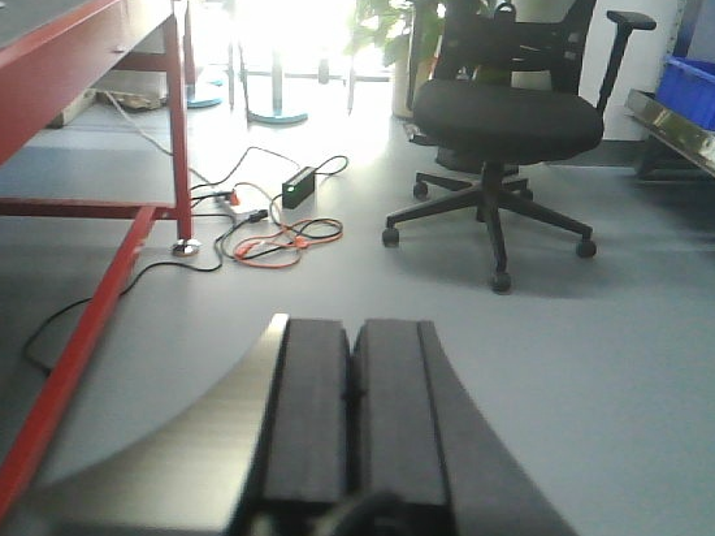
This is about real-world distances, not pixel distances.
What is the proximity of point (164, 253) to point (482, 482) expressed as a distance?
1811mm

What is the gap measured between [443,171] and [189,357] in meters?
1.391

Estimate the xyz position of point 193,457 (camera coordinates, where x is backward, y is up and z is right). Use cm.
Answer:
(-7.8, -2.3, -2.0)

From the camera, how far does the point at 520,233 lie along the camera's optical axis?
2077 millimetres

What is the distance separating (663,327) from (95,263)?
1.496m

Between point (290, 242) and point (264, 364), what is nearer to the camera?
point (264, 364)

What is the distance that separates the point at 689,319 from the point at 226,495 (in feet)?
6.135

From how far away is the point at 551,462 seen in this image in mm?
1254

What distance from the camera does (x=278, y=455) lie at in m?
0.084

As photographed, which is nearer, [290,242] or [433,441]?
[433,441]

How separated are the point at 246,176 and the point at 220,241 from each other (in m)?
0.509

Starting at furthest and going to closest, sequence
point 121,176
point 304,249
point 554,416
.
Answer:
point 121,176 > point 304,249 > point 554,416

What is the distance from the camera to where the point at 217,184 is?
87.51 inches

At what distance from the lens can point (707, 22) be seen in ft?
7.313

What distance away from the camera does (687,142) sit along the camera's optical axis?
199.8 centimetres

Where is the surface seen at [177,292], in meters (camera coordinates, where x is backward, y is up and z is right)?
(-1.641, -0.061, -0.461)

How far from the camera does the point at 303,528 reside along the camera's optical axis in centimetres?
7.7

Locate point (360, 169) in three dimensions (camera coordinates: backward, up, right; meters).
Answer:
(-2.454, 0.380, 0.013)

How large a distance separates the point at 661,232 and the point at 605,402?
98.2 centimetres

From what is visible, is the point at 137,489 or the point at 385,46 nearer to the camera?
the point at 137,489

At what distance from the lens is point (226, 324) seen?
1.536 metres

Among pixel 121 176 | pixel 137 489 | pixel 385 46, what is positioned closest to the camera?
pixel 137 489

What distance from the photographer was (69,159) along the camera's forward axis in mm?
2362
